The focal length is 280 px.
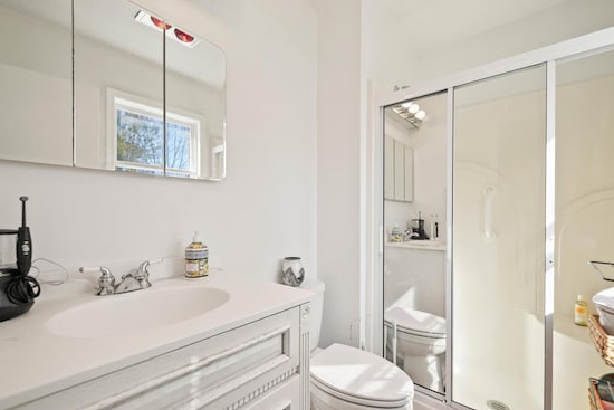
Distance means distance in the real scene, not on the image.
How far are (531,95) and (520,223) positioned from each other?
0.71 meters

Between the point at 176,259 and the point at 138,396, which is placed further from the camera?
the point at 176,259

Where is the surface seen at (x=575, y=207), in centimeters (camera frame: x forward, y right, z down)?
(174, 163, 2)

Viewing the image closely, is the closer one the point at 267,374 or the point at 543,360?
the point at 267,374

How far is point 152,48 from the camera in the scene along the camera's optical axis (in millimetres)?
1058

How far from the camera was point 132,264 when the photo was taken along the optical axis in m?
0.95

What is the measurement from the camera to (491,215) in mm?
1808

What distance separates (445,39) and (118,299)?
280 cm

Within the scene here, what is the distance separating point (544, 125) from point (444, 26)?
1212 mm

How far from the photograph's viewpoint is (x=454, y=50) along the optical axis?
2.38m

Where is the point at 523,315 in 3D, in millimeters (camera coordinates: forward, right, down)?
(1656, 1284, 665)

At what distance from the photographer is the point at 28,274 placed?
0.69 meters

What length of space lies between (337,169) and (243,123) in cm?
65

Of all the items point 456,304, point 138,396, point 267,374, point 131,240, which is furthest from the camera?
point 456,304

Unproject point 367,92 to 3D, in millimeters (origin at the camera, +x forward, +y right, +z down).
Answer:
(1769, 373, -695)

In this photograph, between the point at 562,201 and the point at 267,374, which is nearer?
the point at 267,374

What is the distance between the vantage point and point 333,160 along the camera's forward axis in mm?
1781

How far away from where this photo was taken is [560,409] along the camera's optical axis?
4.47 feet

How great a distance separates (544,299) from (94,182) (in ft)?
6.29

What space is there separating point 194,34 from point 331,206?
44.3 inches

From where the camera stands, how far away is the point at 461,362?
1.65 meters

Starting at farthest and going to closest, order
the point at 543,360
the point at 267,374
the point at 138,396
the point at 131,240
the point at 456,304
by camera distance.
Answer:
the point at 456,304, the point at 543,360, the point at 131,240, the point at 267,374, the point at 138,396

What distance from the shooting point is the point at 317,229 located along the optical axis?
1.82 metres
